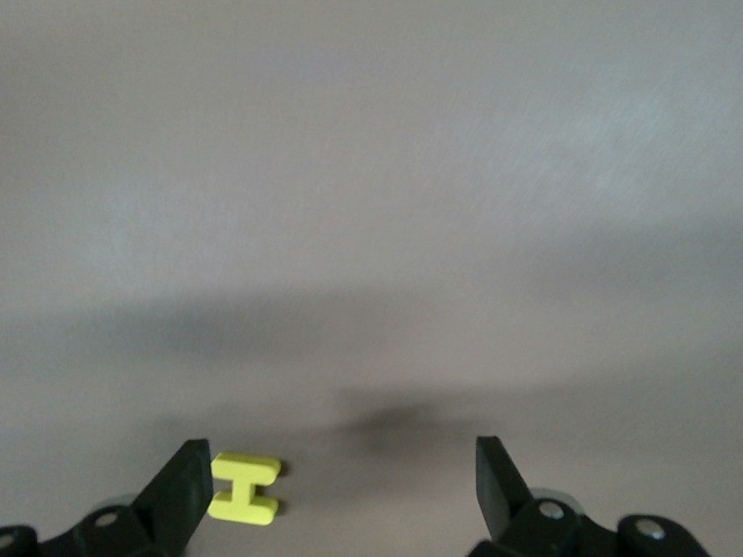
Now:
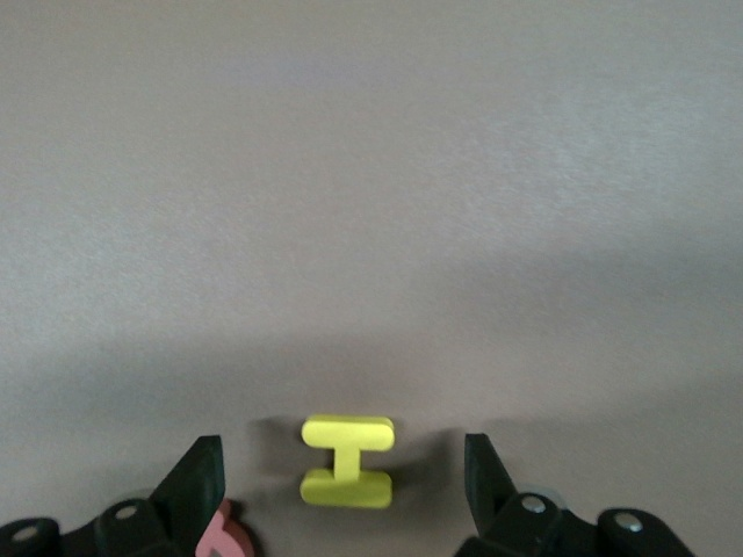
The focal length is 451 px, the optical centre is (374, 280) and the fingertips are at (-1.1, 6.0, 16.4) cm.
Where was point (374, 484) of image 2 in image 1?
[260, 508]
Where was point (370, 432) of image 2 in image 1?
[260, 471]
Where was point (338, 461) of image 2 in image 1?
[235, 489]
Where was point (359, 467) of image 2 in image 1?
[250, 495]
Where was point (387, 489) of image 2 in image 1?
[269, 512]
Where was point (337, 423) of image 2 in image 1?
[237, 462]
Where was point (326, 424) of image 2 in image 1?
[229, 462]
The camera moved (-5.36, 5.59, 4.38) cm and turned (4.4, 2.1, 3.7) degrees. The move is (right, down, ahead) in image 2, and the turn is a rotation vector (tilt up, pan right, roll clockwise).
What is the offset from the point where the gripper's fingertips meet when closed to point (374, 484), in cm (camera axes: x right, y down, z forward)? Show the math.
Match in image 1: (260, 508)
Lens distortion: small
Without the rotation = (260, 508) rotated by (-4.4, -2.1, -3.7) degrees = (254, 564)
Disparity in x = 254 - 374 = -120 px
Pixels from centre = 254 - 374 = -120 px
Depth = (focal length * move right - pixels from centre * move ahead) / disparity = (451 * (-5.36) - (-120) * 4.38) / (-120) = (-2417.36 - (-525.6)) / (-120) = -1891.76 / (-120) = 15.8 cm
Right of the camera = (x - centre x) * depth / focal length = (374 - 374) * 15.8 / 451 = 0.0 cm
Down from the camera = (y - centre y) * depth / focal length = (484 - 280) * 15.8 / 451 = 7.1 cm
From the fingertips = (right, down, depth) - fingertips = (0.0, 7.1, 15.8) - (-1.1, 6.0, 16.4) = (1.1, 1.1, -0.6) cm
If I closed now, would that point be between the fingertips? maybe
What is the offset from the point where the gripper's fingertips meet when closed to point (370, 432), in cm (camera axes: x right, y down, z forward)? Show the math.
Match in image 1: (260, 471)
Lens distortion: small
Without the rotation = (260, 471) rotated by (-4.4, -2.1, -3.7) degrees = (252, 523)
Disparity in x = 252 - 370 = -118 px
Pixels from centre = 252 - 374 = -122 px
Depth = (focal length * move right - pixels from centre * move ahead) / disparity = (451 * (-5.36) - (-122) * 4.38) / (-118) = (-2417.36 - (-534.36)) / (-118) = -1883 / (-118) = 16.0 cm
Right of the camera = (x - centre x) * depth / focal length = (370 - 374) * 16.0 / 451 = -0.1 cm
Down from the camera = (y - centre y) * depth / focal length = (432 - 280) * 16.0 / 451 = 5.4 cm
From the fingertips = (right, down, depth) - fingertips = (-0.1, 5.4, 16.0) - (-1.1, 6.0, 16.4) = (1.0, -0.6, -0.4) cm
If I closed now, would that point be between the fingertips? yes
